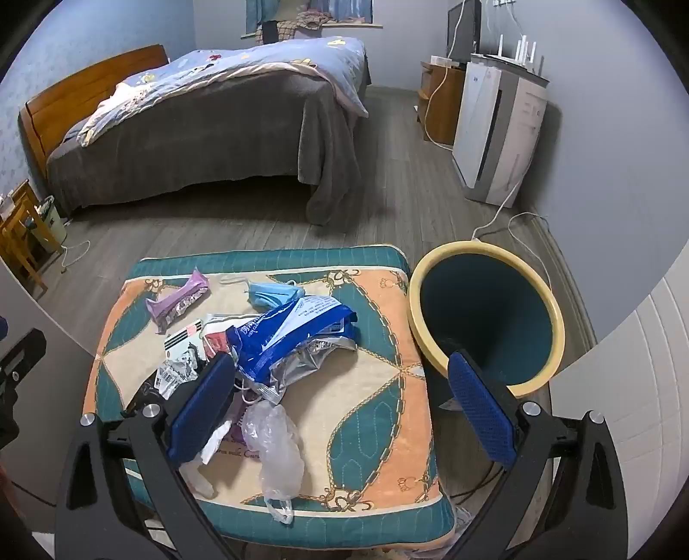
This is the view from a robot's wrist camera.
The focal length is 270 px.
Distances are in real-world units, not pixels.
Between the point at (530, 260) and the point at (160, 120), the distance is 1402 millimetres.
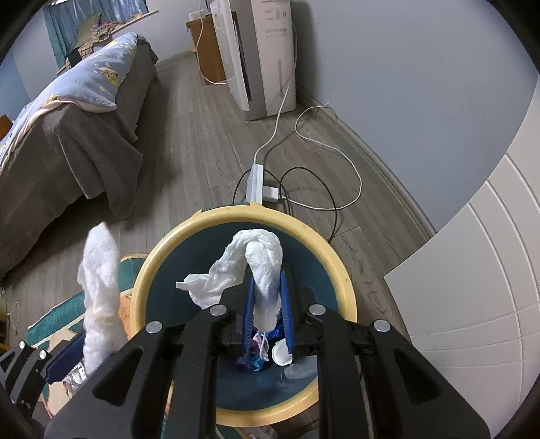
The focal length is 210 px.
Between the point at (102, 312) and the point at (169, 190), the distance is 633 millimetres.
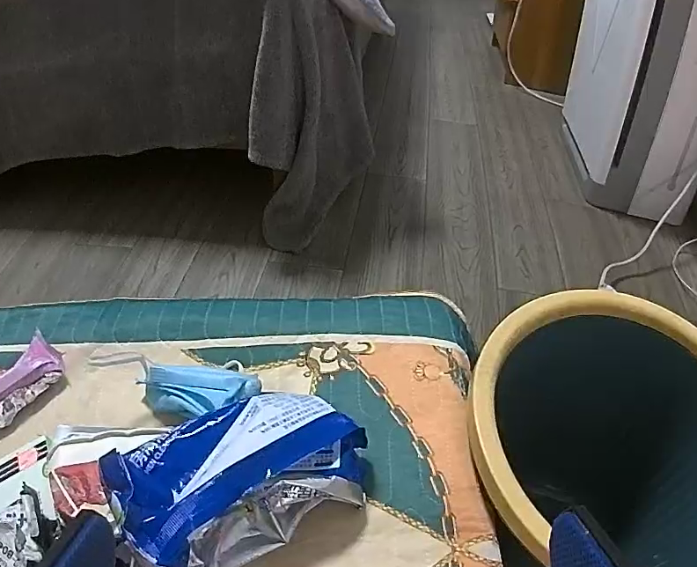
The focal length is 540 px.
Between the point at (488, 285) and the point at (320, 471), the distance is 597 millimetres.
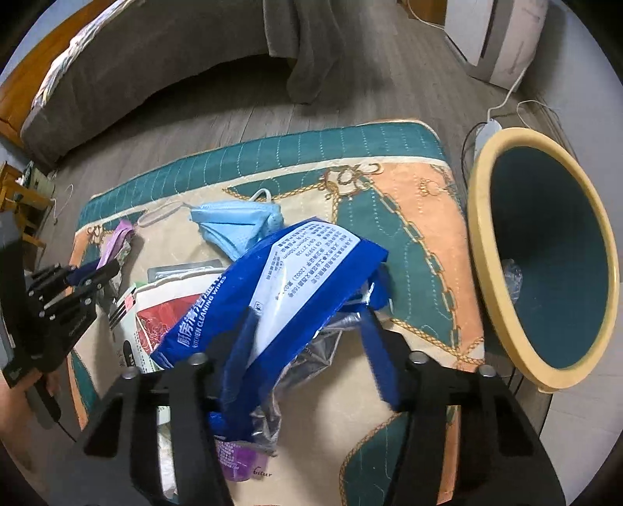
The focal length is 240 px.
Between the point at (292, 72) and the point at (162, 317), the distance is 604 millimetres.
